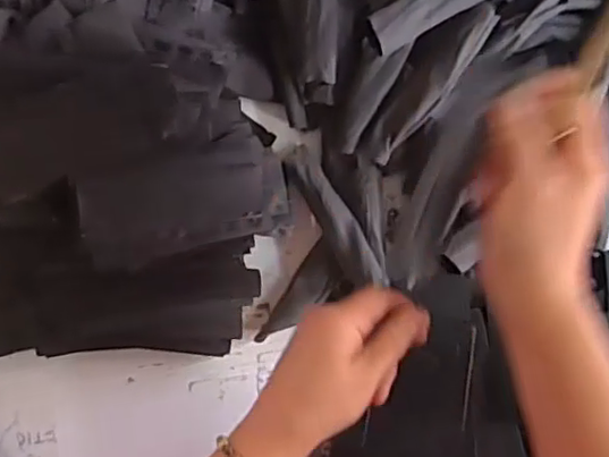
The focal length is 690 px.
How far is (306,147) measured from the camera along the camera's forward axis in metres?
0.647

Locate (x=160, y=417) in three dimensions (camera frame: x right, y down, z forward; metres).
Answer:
(-0.137, 0.181, 0.637)

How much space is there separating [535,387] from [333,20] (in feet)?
1.073

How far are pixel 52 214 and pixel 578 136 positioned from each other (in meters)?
0.387

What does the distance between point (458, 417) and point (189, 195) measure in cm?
31.3

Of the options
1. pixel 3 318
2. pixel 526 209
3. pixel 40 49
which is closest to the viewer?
pixel 526 209

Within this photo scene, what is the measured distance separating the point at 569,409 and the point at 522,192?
130mm

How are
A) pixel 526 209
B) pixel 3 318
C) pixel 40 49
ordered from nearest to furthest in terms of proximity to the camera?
pixel 526 209 → pixel 40 49 → pixel 3 318

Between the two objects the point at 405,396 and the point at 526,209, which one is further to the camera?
the point at 405,396

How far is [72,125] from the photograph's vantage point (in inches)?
20.86

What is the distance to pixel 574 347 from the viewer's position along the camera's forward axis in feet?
1.301

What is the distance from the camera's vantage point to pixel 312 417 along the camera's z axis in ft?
1.336

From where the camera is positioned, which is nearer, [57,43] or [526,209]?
[526,209]

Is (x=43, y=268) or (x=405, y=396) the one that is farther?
(x=405, y=396)

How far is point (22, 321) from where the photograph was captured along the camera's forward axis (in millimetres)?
584

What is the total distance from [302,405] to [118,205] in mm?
235

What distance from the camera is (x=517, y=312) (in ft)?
1.348

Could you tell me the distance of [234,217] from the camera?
58.7cm

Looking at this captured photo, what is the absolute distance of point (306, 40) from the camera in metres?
0.574

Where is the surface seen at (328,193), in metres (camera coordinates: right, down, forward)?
(0.020, -0.030, 0.618)

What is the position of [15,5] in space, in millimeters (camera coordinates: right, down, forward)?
(-217, -166, 523)

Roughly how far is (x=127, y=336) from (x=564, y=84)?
0.410 m

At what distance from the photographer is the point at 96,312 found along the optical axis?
0.597 m
